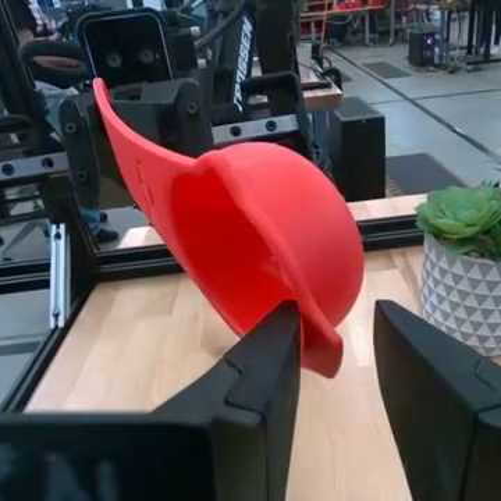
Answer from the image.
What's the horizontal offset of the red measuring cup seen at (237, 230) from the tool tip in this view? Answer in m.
left 0.031 meters

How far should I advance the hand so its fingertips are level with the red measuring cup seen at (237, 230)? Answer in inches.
1.6 inches

